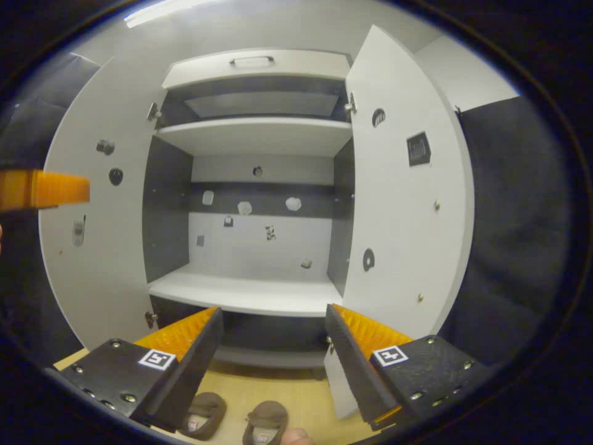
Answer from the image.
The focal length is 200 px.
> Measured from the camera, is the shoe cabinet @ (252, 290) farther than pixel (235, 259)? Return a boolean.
False
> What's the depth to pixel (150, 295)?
The depth is 37 cm.
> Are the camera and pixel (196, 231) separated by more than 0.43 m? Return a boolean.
True
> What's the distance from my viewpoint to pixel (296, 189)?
Roughly 65 cm.
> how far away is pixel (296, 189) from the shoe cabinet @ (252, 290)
Estimated: 38 cm.
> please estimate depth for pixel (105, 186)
It's about 22 cm away.
